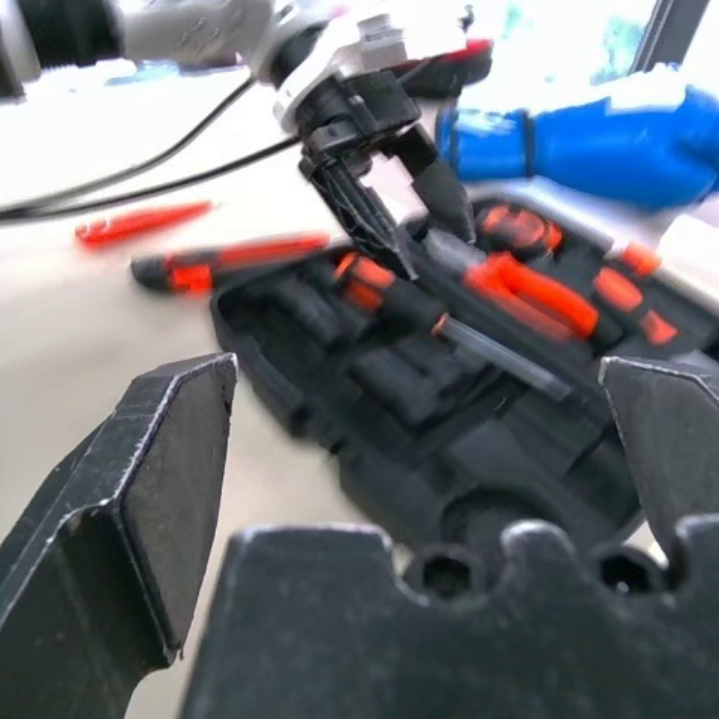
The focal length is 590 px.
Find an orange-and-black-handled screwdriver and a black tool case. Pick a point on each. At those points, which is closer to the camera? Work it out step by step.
Orange-and-black-handled screwdriver: at (190, 270), depth ≈ 36.7 cm
Black tool case: at (451, 450), depth ≈ 27.3 cm
Comparison: 27.3 < 36.7
Answer: black tool case
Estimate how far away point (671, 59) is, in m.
0.60
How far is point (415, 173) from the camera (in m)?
0.35
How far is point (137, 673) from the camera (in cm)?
6.5
